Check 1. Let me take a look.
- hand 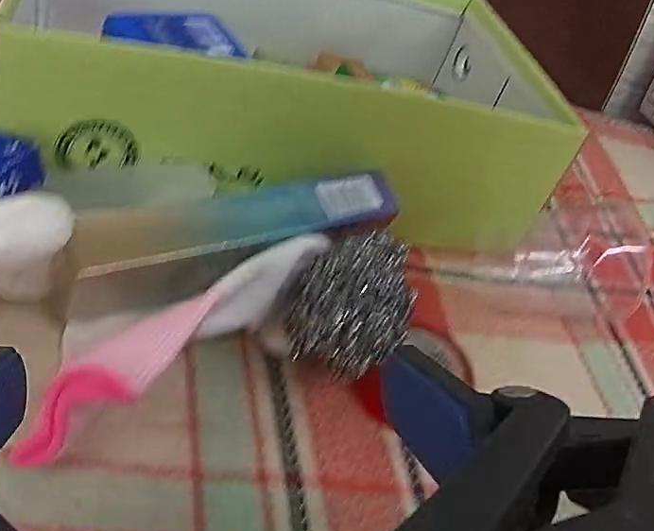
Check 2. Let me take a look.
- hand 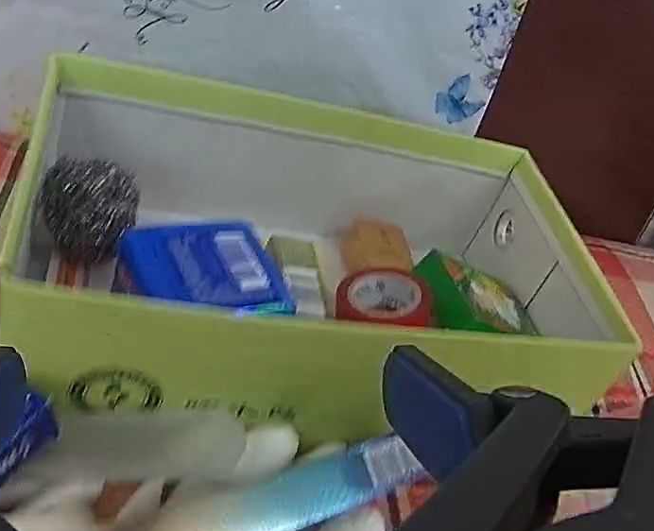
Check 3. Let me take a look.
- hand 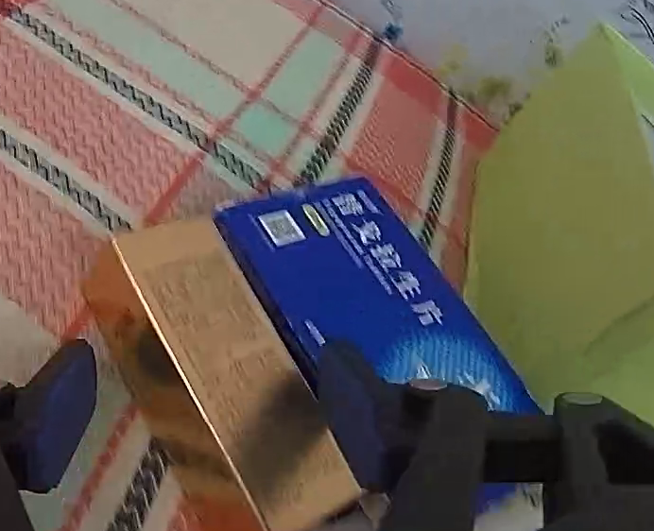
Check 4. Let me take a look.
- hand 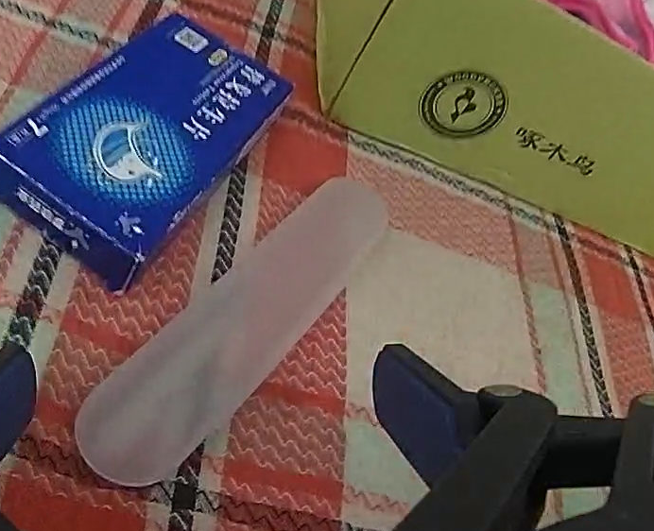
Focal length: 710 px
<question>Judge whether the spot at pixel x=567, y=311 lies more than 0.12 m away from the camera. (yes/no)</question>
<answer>Yes.</answer>
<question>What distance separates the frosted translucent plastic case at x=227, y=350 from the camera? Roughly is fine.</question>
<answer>0.19 m.</answer>
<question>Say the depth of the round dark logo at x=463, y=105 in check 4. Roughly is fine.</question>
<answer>0.27 m.</answer>
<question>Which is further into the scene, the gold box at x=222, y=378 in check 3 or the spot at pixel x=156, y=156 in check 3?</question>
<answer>The spot at pixel x=156, y=156 in check 3.</answer>
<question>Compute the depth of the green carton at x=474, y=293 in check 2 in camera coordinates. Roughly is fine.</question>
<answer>0.36 m.</answer>
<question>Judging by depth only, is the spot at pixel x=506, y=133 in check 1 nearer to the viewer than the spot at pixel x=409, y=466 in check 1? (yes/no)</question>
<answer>No.</answer>
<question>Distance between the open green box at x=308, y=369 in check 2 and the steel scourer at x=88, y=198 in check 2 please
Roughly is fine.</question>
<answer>0.12 m.</answer>
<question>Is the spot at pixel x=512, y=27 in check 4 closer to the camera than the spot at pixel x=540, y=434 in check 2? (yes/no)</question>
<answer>No.</answer>
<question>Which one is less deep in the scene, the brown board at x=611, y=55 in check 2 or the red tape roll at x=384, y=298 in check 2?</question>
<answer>The red tape roll.</answer>
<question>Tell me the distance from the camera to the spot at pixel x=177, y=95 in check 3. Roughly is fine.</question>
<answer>0.23 m.</answer>
